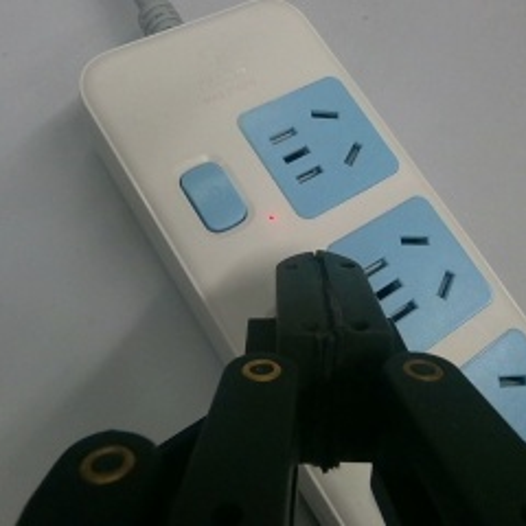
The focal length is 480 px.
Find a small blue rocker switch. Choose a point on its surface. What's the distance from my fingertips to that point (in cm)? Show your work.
Where the fingertips would meet: pixel (312, 294), depth ≈ 11.4 cm
Small blue rocker switch: pixel (211, 198), depth ≈ 11.9 cm
Forward = object depth - fingertip depth = 11.9 - 11.4 = 0.5 cm
Right of the fingertips ≈ -2.5 cm
Down from the fingertips ≈ -2.4 cm
Straight-line distance = sqrt(forward^2 + right^2 + down^2) = sqrt(0.5^2 + (-2.5)^2 + (-2.4)^2) = 3.5 cm
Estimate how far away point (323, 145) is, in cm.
12.9
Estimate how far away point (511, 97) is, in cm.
18.6
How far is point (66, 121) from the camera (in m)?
0.147
